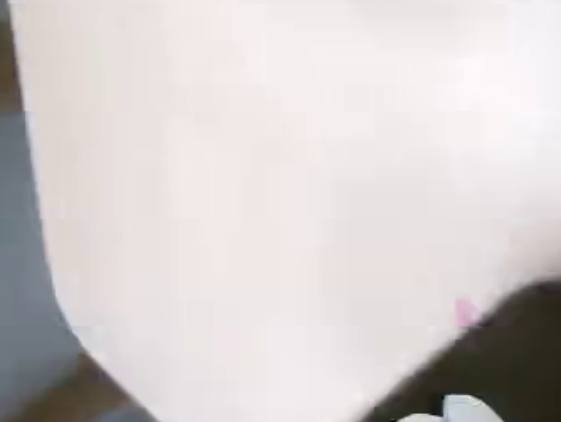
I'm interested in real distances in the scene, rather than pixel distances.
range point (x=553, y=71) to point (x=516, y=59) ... 0.4 in
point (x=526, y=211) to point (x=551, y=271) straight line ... 0.8 in
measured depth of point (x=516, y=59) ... 5.9 in
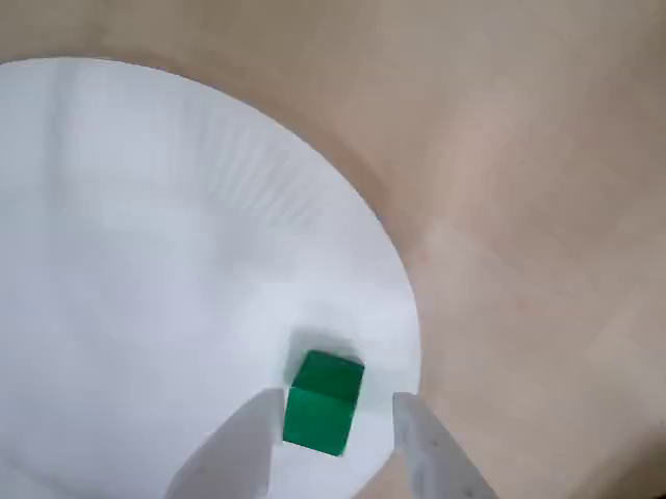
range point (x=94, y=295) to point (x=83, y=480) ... 3.2 in
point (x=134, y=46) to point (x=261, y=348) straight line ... 4.0 in
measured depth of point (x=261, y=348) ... 5.3 in
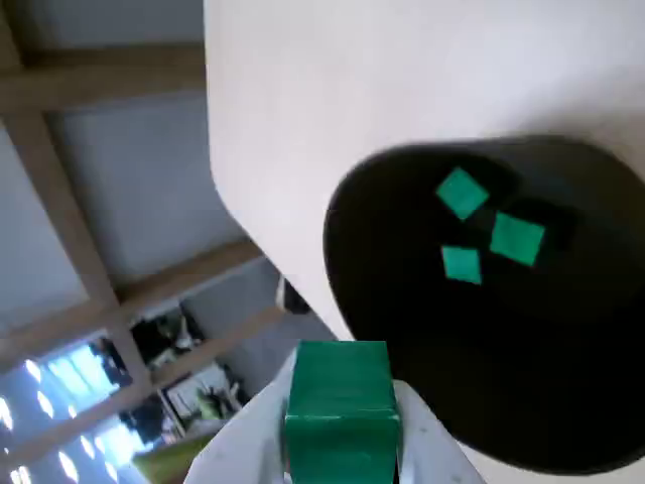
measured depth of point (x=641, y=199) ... 5.4 in
